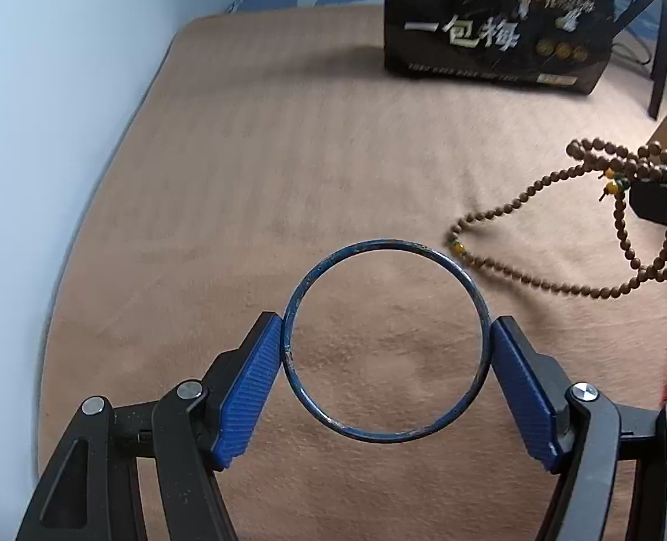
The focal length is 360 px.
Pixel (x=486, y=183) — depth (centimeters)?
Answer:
23.4 cm
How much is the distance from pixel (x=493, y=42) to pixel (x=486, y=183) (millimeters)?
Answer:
153 mm
